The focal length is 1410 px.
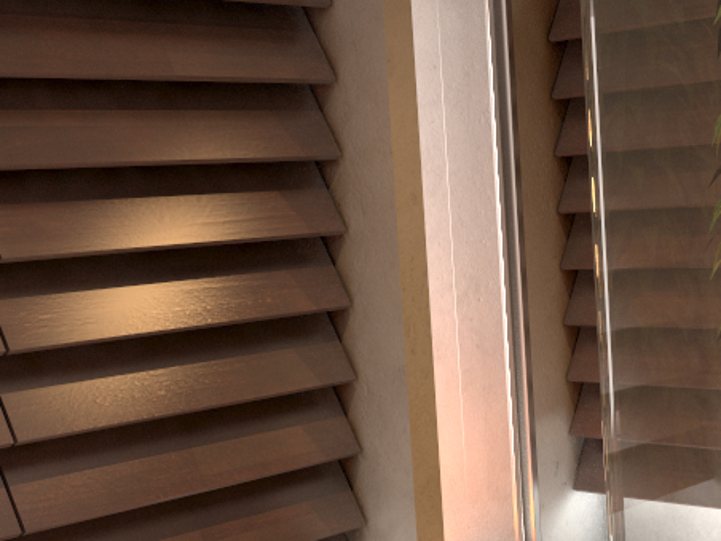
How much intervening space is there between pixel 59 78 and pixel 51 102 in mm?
78

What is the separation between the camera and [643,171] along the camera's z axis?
1.60 m

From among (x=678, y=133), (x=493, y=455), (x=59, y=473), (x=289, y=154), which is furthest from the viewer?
(x=493, y=455)

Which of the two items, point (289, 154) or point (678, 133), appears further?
point (289, 154)

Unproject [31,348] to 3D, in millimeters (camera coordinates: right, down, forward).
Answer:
(-684, 163, 2969)

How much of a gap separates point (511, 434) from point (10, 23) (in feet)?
7.55

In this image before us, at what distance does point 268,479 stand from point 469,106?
163 centimetres

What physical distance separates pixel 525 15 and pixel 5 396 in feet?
7.74

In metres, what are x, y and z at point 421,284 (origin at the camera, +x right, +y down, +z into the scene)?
(0.15, 0.04, 3.54)

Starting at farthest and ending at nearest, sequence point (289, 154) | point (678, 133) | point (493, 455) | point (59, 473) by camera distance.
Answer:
point (493, 455) > point (289, 154) > point (59, 473) > point (678, 133)

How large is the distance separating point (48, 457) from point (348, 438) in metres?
0.84

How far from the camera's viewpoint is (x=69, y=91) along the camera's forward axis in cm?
314

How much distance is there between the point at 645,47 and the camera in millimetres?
1592

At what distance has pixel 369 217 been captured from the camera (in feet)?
11.6

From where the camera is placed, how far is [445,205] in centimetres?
467

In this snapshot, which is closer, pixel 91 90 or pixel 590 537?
pixel 91 90

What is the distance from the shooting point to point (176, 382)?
3.27 m

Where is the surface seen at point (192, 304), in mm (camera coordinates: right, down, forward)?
(-388, 78, 3288)

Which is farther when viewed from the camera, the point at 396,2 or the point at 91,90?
the point at 396,2

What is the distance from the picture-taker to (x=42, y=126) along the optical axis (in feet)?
9.99

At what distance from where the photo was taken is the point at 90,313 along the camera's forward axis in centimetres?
310

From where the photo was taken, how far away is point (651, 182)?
160cm

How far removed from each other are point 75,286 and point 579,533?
2.35m
